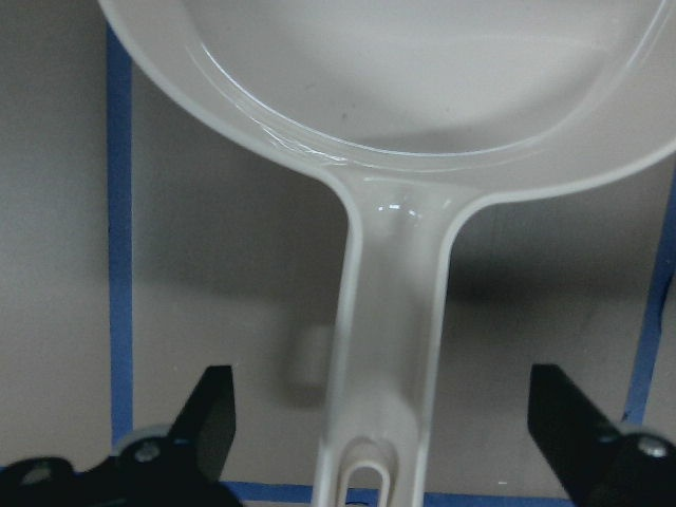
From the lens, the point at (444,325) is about 22.1 cm away.
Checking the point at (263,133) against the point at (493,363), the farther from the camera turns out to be the point at (493,363).
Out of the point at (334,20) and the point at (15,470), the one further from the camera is the point at (334,20).
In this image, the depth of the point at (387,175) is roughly 17.3 cm.
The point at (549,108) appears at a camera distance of 20.1 cm.
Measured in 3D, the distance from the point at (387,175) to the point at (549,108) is 8.0 cm.
